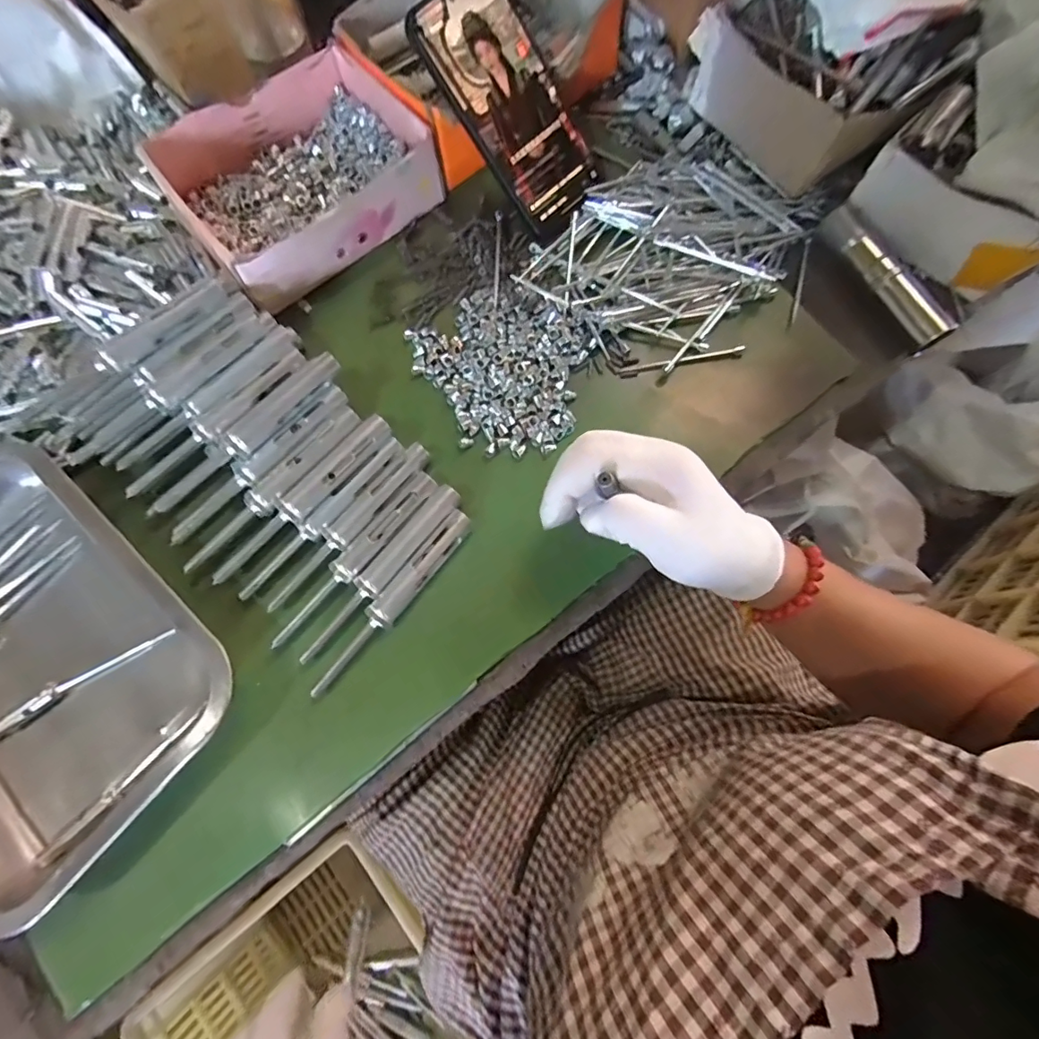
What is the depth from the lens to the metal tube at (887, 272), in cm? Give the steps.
Edges: (837, 207), (947, 335)
Physical span across the view ≈ 12.2 cm
Span in the image = √((947 - 837)² + (335 - 207)²) = 169 px
Focal length ≈ 500 px
Depth = focal length · physical span / span in the image = 500 · 12.2 / 169 = 36.1 cm
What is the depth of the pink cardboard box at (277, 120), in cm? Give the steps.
Edges: (195, 238), (398, 99)
Physical span across the view ≈ 18.9 cm
Span in the image = √((398 - 195)² + (238 - 99)²) = 246 px
Depth = focal length · physical span / span in the image = 500 · 18.9 / 246 = 38.4 cm
